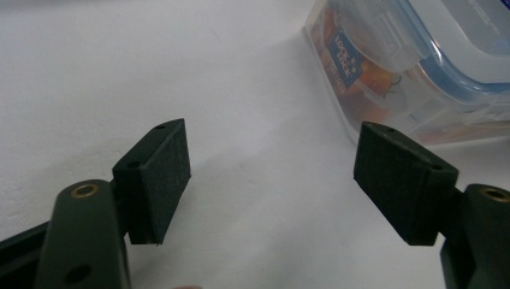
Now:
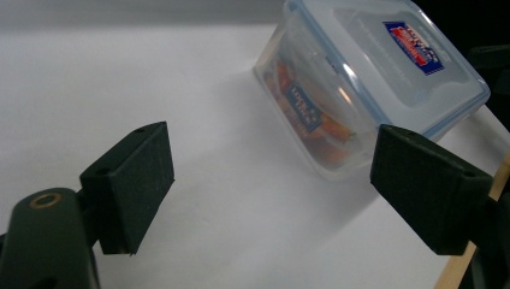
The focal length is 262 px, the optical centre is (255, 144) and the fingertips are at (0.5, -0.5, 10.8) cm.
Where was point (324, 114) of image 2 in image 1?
[365, 61]
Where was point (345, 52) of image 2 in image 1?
out of view
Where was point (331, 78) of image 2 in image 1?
[375, 7]
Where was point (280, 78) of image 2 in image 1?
[326, 28]
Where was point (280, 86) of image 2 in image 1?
[325, 37]
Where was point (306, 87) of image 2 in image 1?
[349, 31]
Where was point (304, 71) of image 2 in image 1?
[349, 10]
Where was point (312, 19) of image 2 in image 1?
out of view
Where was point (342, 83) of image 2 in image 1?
[386, 9]
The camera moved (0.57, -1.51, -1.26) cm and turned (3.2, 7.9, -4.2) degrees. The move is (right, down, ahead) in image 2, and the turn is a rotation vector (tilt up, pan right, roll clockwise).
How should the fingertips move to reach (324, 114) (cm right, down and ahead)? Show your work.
Same point in image 1: (365, 61)
Lens distortion: small
Without the rotation = (365, 61) rotated by (-3.2, -7.9, 4.2) degrees = (328, 87)
Parallax in y = 87 - 114 = -27 px
Pixels from centre = 87 - 144 = -57 px
Depth = (focal length * move down - pixels from centre * move ahead) / parallax = (262 * (-1.51) - (-57) * (-1.26)) / (-27) = (-395.62 - 71.82) / (-27) = -467.44 / (-27) = 17.3 cm
Right of the camera = (x - centre x) * depth / focal length = (324 - 255) * 17.3 / 262 = 4.6 cm
Down from the camera = (y - centre y) * depth / focal length = (114 - 144) * 17.3 / 262 = -2.0 cm
From the fingertips = (right, down, depth) - fingertips = (4.6, -2.0, 17.3) - (0.5, -0.5, 10.8) = (4.1, -1.5, 6.5) cm
Would closing now pinch that exact spot? no
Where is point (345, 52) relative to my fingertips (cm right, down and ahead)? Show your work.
Same point in image 1: out of view, so can't triangulate
Estimated depth ~ 15.4 cm
Right of the camera = (x - centre x) * depth / focal length = (345 - 255) * 15.4 / 262 = 5.3 cm
Down from the camera = (y - centre y) * depth / focal length = (52 - 144) * 15.4 / 262 = -5.4 cm
From the fingertips = (right, down, depth) - fingertips = (5.3, -5.4, 15.4) - (0.5, -0.5, 10.8) = (4.8, -4.9, 4.6) cm
Would closing now pinch that exact spot? no
